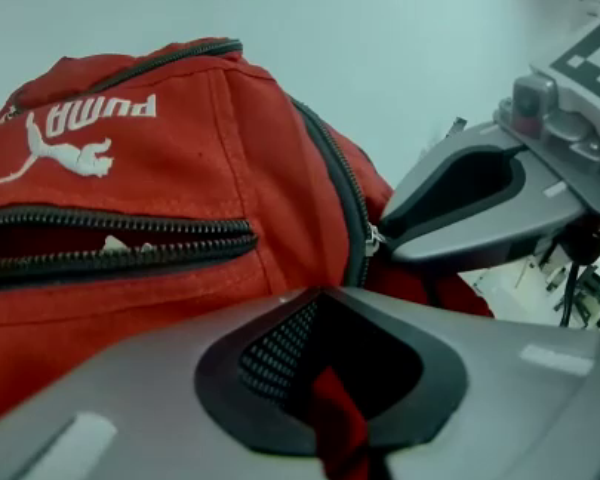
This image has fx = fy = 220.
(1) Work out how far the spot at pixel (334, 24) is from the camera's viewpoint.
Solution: ~0.581 m
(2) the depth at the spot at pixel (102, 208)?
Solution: ~0.066 m
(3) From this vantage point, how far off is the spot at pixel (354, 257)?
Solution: ~0.117 m
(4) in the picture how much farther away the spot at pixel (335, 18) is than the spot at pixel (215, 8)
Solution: ~0.111 m
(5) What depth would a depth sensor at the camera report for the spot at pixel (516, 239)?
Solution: ~0.073 m
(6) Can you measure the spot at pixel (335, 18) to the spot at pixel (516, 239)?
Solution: ~0.956 m
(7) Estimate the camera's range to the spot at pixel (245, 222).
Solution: ~0.097 m
